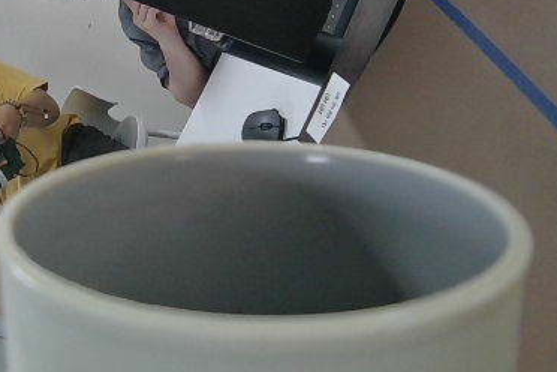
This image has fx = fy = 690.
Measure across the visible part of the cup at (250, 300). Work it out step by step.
Physical size: about 7.6 cm
Edges: (2, 300), (521, 300)
Size in the image = 521 - 2 = 519 px
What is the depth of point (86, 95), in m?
2.16
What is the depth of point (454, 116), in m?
0.55
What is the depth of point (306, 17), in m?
0.74
